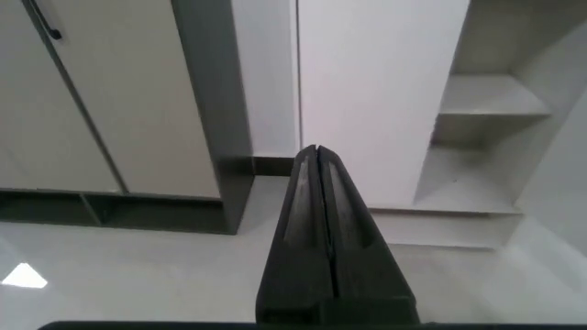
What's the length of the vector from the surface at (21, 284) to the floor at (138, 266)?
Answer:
25.0 cm.
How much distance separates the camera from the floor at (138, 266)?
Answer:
65.2 cm.
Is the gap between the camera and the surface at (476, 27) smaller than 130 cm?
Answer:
Yes.
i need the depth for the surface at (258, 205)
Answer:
78.0 cm.
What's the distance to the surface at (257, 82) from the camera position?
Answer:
71.4 cm.
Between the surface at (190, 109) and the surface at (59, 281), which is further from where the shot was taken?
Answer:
The surface at (59, 281).
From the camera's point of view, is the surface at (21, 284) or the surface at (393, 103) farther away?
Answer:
The surface at (21, 284).
